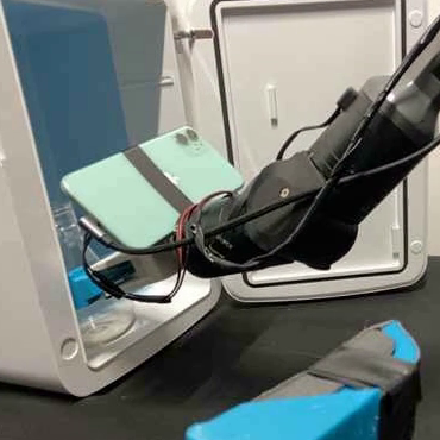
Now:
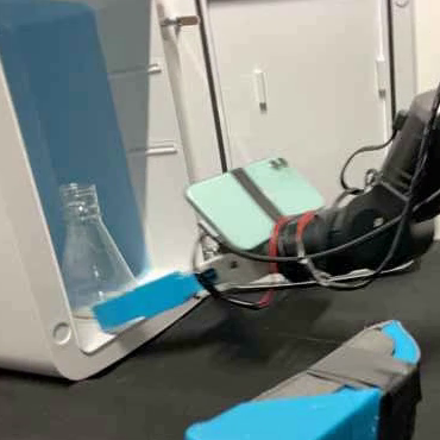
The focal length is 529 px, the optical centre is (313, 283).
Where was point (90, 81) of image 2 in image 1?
[102, 91]
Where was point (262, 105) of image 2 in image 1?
[273, 120]
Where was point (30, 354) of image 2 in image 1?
[34, 366]
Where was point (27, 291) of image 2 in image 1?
[35, 302]
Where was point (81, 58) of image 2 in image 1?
[93, 69]
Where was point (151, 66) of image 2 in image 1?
[163, 78]
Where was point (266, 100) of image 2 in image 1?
[277, 116]
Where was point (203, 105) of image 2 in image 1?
[214, 118]
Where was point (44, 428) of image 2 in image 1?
out of view
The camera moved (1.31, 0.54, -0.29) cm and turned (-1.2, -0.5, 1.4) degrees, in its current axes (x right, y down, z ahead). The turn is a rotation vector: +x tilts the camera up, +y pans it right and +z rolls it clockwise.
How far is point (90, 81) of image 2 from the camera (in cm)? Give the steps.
In image 1: (102, 91)
Lens distortion: too large to triangulate
Estimated depth ≈ 62.8 cm
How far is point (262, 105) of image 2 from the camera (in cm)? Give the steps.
In image 1: (273, 120)
Lens distortion: small
With the camera's turn undone = (273, 120) rotated by (1.2, 0.5, -1.4) degrees = (273, 109)
Disparity in x = 273 − 262 = 11 px
Pixels from centre = 273 − 313 = -40 px
Depth = (focal length × move right − pixels from centre × move ahead) / disparity = (529 × 1.31 − (-40) × (-0.29)) / 11 = (692.99 − 11.6) / 11 = 681.39 / 11 = 61.9 cm
